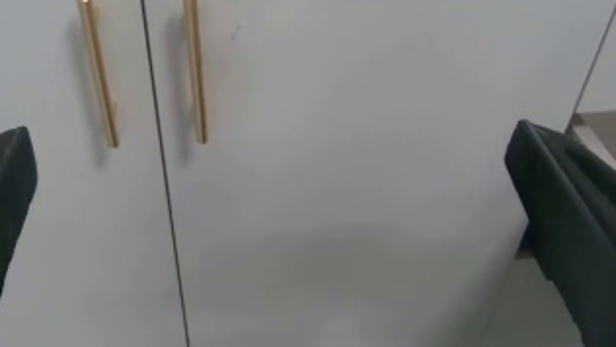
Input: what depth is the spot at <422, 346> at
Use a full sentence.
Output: The spot at <422, 346> is at a depth of 89.6 cm.
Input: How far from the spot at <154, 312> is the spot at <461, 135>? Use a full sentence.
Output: The estimated distance from the spot at <154, 312> to the spot at <461, 135> is 40.7 cm.
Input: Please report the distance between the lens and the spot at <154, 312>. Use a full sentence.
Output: The z-distance from the camera to the spot at <154, 312> is 75.4 cm.
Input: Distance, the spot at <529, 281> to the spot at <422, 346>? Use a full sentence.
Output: In the real scene, the spot at <529, 281> and the spot at <422, 346> are separated by 17.4 cm, point to point.
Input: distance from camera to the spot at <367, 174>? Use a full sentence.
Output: Judging by eye, the spot at <367, 174> is 65.5 cm from the camera.
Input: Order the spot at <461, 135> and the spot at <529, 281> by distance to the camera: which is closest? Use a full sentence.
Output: Between the spot at <461, 135> and the spot at <529, 281>, the one closer to the camera is the spot at <461, 135>.
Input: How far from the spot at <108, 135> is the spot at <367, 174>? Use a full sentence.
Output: The spot at <367, 174> and the spot at <108, 135> are 26.5 cm apart.
